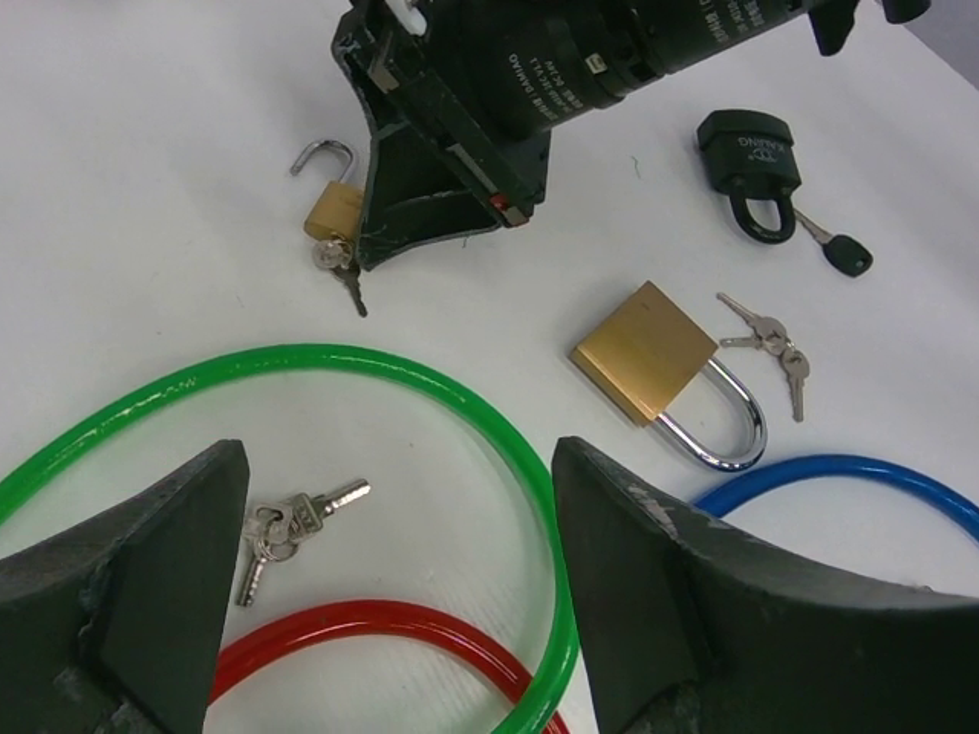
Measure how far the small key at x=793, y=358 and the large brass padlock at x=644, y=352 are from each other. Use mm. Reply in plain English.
In the real scene, the small key at x=793, y=358 and the large brass padlock at x=644, y=352 are separated by 103 mm, point to point.
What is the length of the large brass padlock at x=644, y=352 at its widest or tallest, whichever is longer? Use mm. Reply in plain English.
The overall length of the large brass padlock at x=644, y=352 works out to 99 mm.
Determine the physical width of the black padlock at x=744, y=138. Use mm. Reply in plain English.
The real width of the black padlock at x=744, y=138 is roughly 53 mm.
